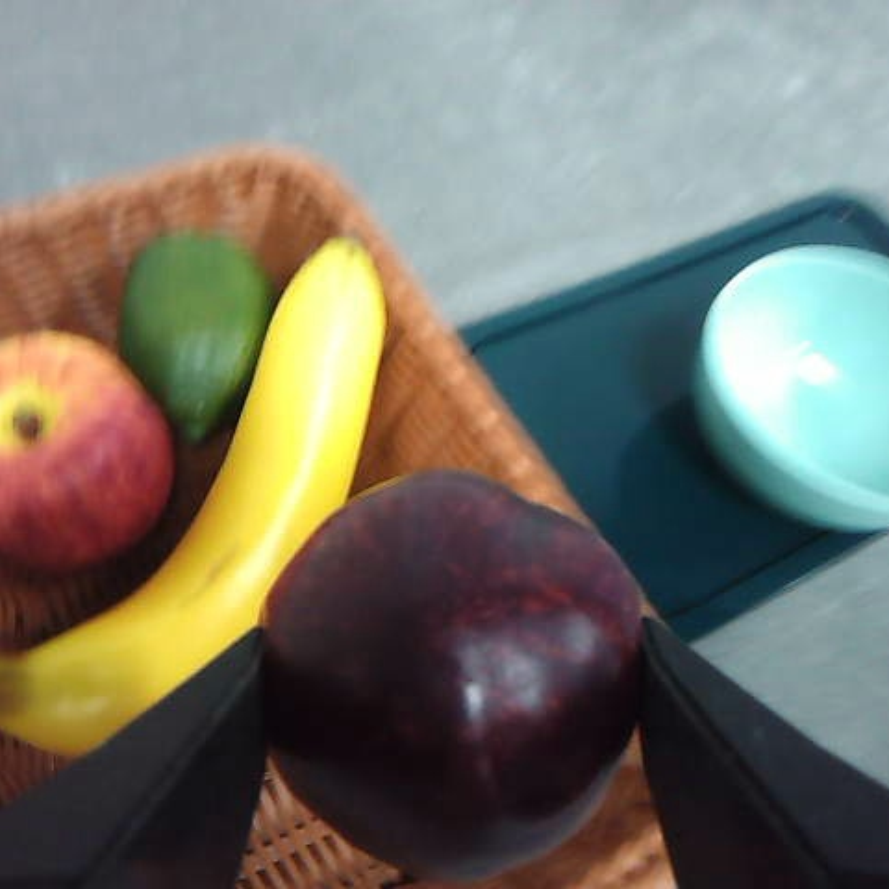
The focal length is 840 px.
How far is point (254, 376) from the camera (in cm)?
29.0
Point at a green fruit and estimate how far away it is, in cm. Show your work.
Position in the image: (193, 325)
Endpoints: (120, 313), (256, 355)
Size in pixels = √((256 − 120)² + (355 − 313)²) = 142 px
Physical size ≈ 4.7 cm
Distance from the camera = focal length × physical size ÷ size in pixels = 840 × 4.7 ÷ 142 = 27.8 cm
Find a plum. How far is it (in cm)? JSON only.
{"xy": [452, 667], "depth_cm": 10.1}
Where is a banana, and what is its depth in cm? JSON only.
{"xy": [221, 538], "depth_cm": 25.9}
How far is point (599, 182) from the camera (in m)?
0.440
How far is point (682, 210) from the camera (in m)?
0.437
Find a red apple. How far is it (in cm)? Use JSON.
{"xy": [45, 445], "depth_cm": 24.1}
